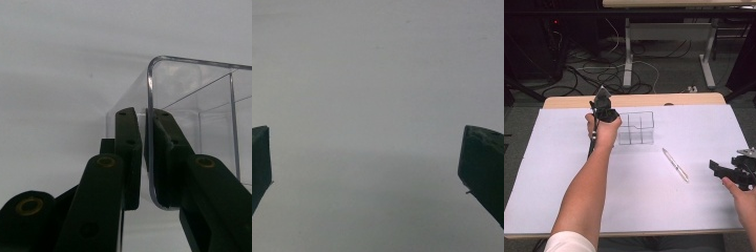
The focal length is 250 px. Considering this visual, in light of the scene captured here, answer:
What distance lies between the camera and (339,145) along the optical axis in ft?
0.625

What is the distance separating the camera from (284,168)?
0.181m

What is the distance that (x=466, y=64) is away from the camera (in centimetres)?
23.2

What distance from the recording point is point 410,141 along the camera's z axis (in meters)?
0.190

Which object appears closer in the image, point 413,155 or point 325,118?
point 413,155

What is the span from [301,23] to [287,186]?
20.9cm

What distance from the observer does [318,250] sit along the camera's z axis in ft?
0.484

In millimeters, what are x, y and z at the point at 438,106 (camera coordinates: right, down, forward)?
(47, -15, 207)

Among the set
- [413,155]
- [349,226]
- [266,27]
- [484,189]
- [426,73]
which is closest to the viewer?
[484,189]

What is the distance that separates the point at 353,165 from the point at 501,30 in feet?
0.635

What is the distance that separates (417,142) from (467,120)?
0.137ft

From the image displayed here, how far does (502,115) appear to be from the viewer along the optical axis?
200 millimetres

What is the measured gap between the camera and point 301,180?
0.174m

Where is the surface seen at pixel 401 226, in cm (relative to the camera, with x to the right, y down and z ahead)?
(1.4, 6.1, 15.5)

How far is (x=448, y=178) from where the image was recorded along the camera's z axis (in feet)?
0.565

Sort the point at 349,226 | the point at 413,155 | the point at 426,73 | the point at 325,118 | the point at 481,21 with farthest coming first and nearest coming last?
the point at 481,21, the point at 426,73, the point at 325,118, the point at 413,155, the point at 349,226

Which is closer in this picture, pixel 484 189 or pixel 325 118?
pixel 484 189

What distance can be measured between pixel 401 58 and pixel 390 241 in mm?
162

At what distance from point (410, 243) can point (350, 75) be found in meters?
0.149

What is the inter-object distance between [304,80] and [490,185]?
192 mm

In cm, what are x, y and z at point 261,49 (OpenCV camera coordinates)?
(-13.2, -8.8, 27.0)

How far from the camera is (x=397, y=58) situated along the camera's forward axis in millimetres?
243

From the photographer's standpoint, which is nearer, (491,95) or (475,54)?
(491,95)
